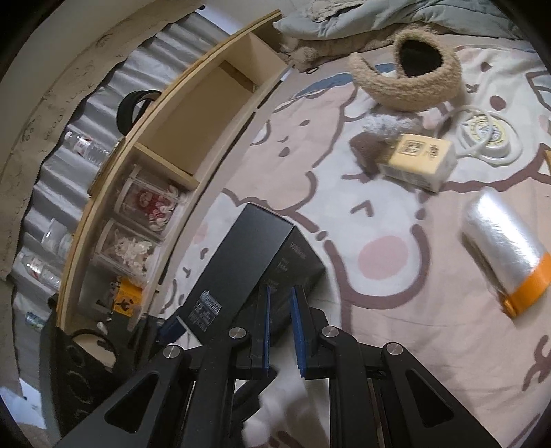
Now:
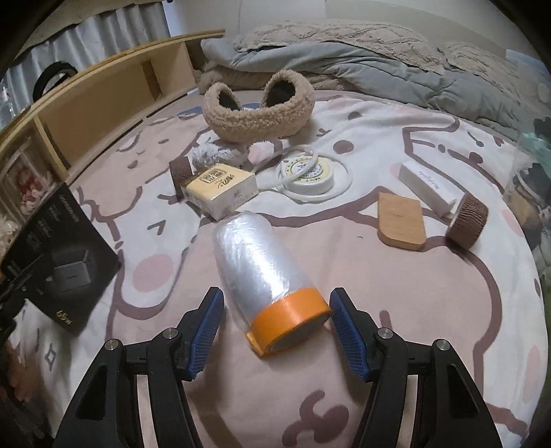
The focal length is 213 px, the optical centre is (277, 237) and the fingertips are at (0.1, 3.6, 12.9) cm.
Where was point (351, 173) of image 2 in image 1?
[517, 131]
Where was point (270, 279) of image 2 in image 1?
[526, 251]
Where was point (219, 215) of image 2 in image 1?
[437, 187]
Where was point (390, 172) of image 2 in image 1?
[541, 127]
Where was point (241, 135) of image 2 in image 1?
[417, 103]
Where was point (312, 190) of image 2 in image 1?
[501, 152]
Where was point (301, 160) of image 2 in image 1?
[478, 122]
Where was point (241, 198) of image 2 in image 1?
[449, 167]
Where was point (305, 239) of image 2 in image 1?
[515, 204]
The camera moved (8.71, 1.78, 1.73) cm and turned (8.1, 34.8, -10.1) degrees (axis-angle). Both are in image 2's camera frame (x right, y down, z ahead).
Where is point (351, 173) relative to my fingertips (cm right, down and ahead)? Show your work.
Match in image 1: (517, 131)
Lens distortion: too large to triangulate
Depth by eye ≈ 20.3 cm
Right of the camera ≈ 7.6 cm
Down from the camera ≈ -6.6 cm
From the fingertips = (right, down, depth) - fingertips = (7.6, -6.6, 20.3) - (0.1, 3.6, 12.9) = (7.5, -10.2, 7.4) cm
Between the fingers? no
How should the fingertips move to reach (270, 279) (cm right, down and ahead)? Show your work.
Match in image 1: (526, 251)
Lens distortion: too large to triangulate
Depth by eye ≈ 10.5 cm
Right of the camera = (x - centre x) * depth / focal length = (270 - 277) * 10.5 / 213 = -0.3 cm
Down from the camera = (y - centre y) * depth / focal length = (279 - 237) * 10.5 / 213 = 2.1 cm
From the fingertips = (right, down, depth) - fingertips = (-0.3, 2.1, 10.5) - (0.1, 3.6, 12.9) = (-0.4, -1.5, -2.4) cm
Between the fingers? no
